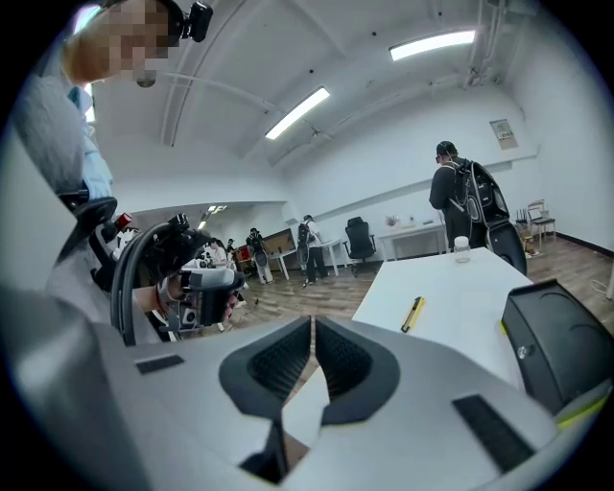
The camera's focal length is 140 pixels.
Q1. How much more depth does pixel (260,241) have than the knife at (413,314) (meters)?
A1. From the camera, pixel (260,241) is more distant than the knife at (413,314) by 3.12m.

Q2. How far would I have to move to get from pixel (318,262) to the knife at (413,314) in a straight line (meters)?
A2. Taking depth into account, pixel (318,262) and the knife at (413,314) are 2.88m apart.

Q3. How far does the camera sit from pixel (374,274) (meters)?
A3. The z-distance from the camera to pixel (374,274) is 2.57m.

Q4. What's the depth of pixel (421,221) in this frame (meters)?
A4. The camera is separated from pixel (421,221) by 2.41m.

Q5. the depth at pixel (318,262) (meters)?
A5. In this image, the depth of pixel (318,262) is roughly 3.20m.

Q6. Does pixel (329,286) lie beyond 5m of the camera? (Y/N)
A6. N.

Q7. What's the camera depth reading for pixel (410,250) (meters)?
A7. The scene depth at pixel (410,250) is 2.62m.

